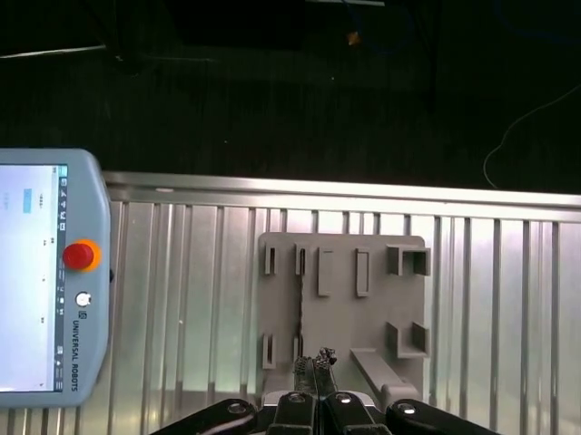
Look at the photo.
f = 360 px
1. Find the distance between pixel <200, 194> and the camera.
45.4 centimeters
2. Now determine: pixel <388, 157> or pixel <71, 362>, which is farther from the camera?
pixel <388, 157>
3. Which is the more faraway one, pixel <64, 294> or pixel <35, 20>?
pixel <35, 20>
